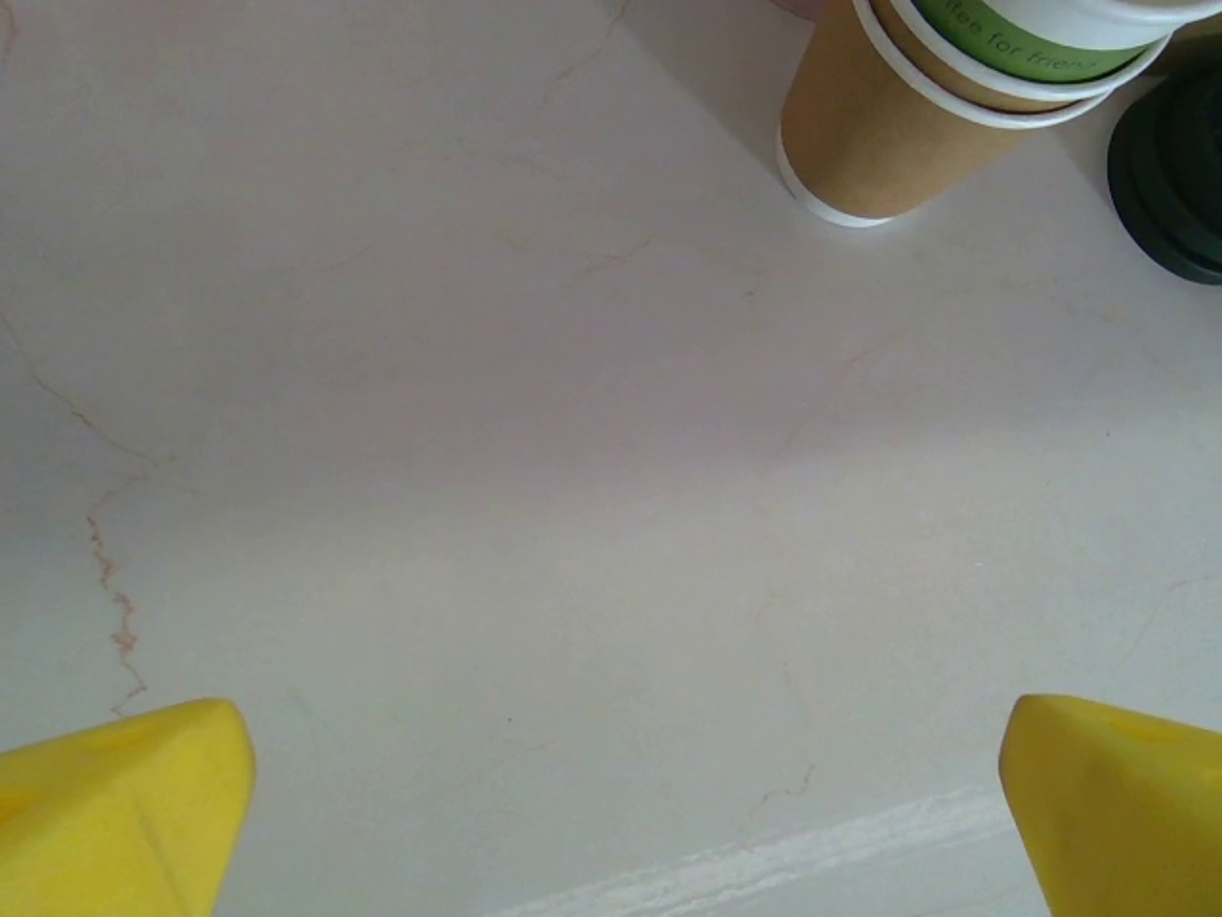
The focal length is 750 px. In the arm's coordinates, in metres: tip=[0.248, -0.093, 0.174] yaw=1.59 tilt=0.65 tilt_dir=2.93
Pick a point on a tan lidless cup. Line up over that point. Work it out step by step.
Tan lidless cup: at (900, 134)
Going straight down, the gripper lands at: (543, 649)
Gap right in the picture: about 0.098 m
Gap up in the picture: about 0.148 m
Picture right, in the arm's axes = (cos(yaw), sin(yaw)) = (cos(1.59), sin(1.59)) = (-0.019, 1.000)
Picture up, in the arm's axes = (-sin(yaw), cos(yaw)) = (-1.000, -0.019)
Move = gap right * picture right + gap up * picture up = 0.098 * (-0.019, 1.000) + 0.148 * (-1.000, -0.019) = (-0.150, 0.095) m
New position = tip + move = (0.248, -0.093) + (-0.150, 0.095) = (0.098, 0.002) m
Length of the move = sqrt((-0.150)^2 + 0.095^2) = 0.178 m
Lined up before the move (within 0.02 m)? 0.178 >= 0.02, so no
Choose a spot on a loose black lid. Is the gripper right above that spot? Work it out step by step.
Loose black lid: at (1167, 172)
Going straight down, the gripper lands at: (543, 649)
Gap right in the picture: about 0.238 m
Gap up in the picture: about 0.176 m
Picture right, in the arm's axes = (cos(yaw), sin(yaw)) = (cos(1.59), sin(1.59)) = (-0.019, 1.000)
Picture up, in the arm's axes = (-sin(yaw), cos(yaw)) = (-1.000, -0.019)
Move = gap right * picture right + gap up * picture up = 0.238 * (-0.019, 1.000) + 0.176 * (-1.000, -0.019) = (-0.181, 0.235) m
New position = tip + move = (0.248, -0.093) + (-0.181, 0.235) = (0.067, 0.142) m
Length of the move = sqrt((-0.181)^2 + 0.235^2) = 0.297 m
Lined up (within 0.02 m)? 0.297 >= 0.02, so no
